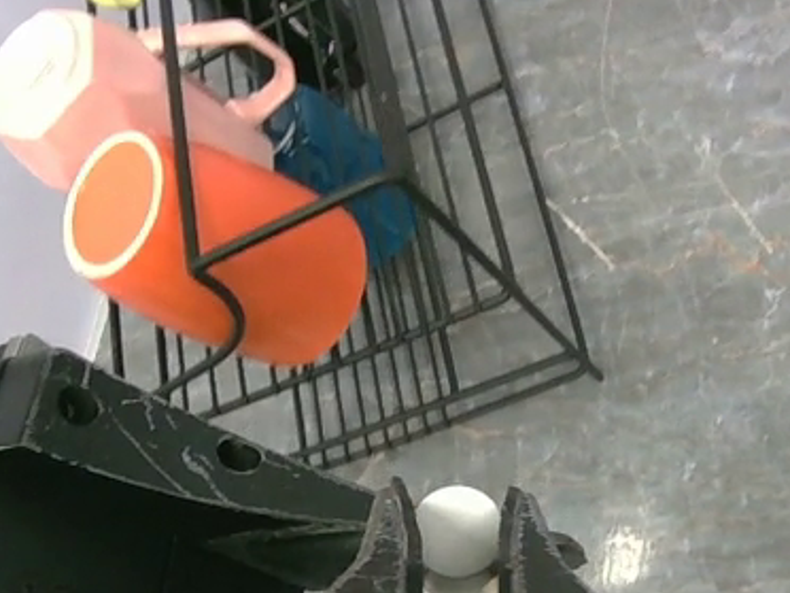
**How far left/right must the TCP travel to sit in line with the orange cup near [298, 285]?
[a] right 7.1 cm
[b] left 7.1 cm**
[b] left 7.1 cm

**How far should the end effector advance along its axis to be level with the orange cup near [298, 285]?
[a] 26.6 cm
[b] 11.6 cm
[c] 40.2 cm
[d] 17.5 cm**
[d] 17.5 cm

